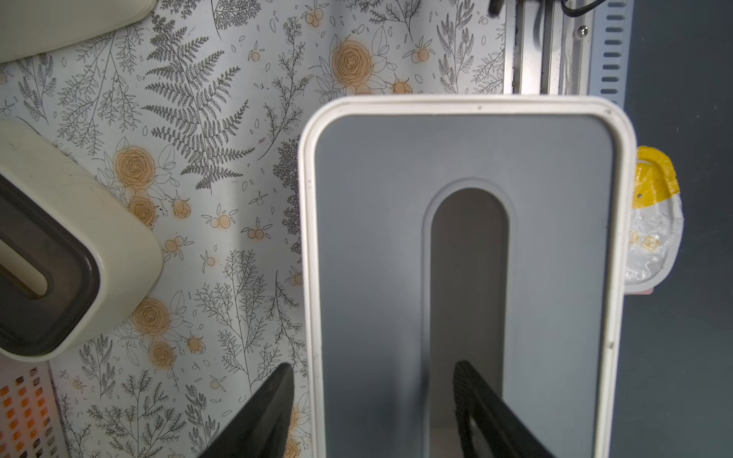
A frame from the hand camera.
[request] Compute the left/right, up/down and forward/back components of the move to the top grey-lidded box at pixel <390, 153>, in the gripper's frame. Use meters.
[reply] 0.007 to the right, 0.069 up, 0.029 forward
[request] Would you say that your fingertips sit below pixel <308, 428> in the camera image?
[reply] no
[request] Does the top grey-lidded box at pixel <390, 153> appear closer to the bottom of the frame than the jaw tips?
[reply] no
